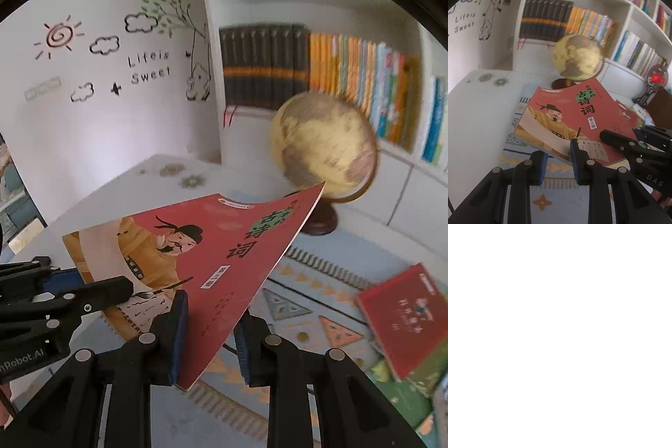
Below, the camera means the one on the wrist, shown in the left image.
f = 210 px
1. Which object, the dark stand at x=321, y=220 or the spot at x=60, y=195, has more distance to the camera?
That would be the spot at x=60, y=195.
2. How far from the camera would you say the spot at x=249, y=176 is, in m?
It's 0.580 m away.
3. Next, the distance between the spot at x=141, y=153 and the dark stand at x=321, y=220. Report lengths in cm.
About 156.1 cm.
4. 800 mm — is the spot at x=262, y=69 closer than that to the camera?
Yes
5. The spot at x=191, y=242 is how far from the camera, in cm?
Looks like 19.0 cm.
